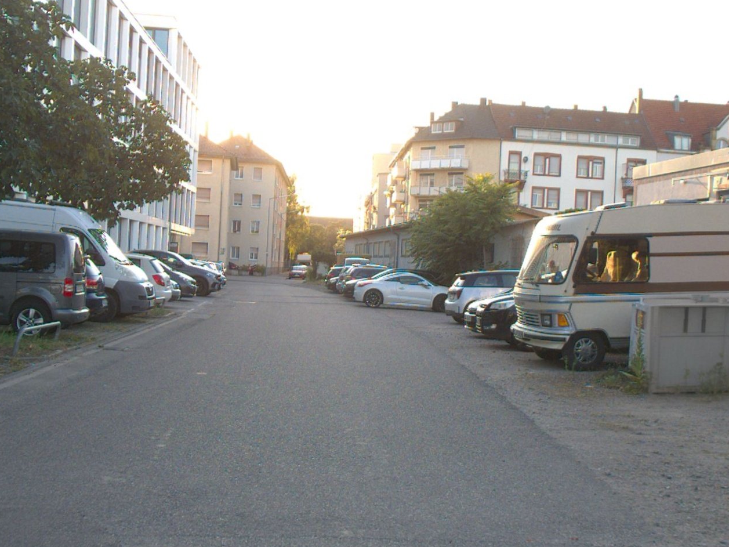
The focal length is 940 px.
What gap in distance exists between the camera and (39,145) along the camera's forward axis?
12.7 metres

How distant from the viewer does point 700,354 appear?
14.3 meters

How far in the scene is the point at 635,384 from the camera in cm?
1290

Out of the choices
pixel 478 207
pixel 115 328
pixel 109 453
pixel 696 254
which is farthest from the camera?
pixel 478 207

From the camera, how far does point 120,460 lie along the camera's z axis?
7.22 metres

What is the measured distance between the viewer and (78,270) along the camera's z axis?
1651 centimetres

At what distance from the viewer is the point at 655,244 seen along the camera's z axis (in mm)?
15089

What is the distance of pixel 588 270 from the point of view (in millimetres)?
14945

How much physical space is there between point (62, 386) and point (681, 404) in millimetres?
7531

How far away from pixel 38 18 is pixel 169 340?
20.8 feet

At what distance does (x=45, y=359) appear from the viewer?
13.3m

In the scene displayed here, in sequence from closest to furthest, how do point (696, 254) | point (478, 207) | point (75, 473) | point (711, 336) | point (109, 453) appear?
1. point (75, 473)
2. point (109, 453)
3. point (711, 336)
4. point (696, 254)
5. point (478, 207)

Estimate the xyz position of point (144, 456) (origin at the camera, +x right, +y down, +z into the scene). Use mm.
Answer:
(-1755, 1389, 7441)

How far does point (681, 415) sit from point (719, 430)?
0.99 metres

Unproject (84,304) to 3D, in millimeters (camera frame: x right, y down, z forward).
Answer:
(-5011, 533, 16614)

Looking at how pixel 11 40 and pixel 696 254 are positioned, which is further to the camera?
pixel 696 254

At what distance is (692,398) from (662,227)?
3.69 meters

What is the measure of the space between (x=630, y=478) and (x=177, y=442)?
3698 mm

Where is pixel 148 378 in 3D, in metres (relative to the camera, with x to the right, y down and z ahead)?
(-2.80, 1.30, 12.08)

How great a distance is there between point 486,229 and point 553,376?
20935mm

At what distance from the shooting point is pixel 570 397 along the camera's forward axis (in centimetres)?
1195

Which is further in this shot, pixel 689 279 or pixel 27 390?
pixel 689 279

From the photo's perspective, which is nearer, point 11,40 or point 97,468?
point 97,468
